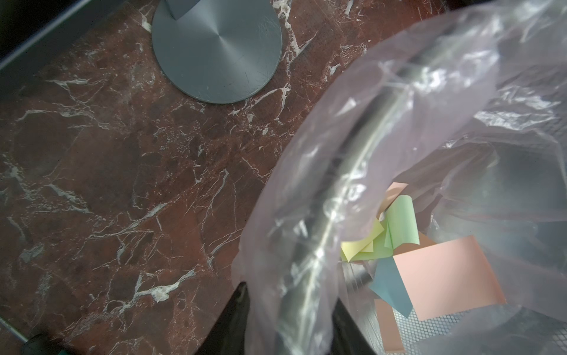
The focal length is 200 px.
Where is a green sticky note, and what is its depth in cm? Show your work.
Position in the image: (400, 213)
Opposite edges: (394, 200), (402, 244)
Apparent size = sqrt((402 - 394)**2 + (244 - 200)**2) = 45 px
Real size ~ 5.0 cm
Depth = focal length * real size / apparent size = 200 * 5.0 / 45 = 22.2 cm
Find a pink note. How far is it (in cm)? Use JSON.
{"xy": [446, 271], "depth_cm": 18.5}
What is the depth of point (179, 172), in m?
0.305
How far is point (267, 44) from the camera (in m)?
0.320
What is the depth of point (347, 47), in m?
0.349
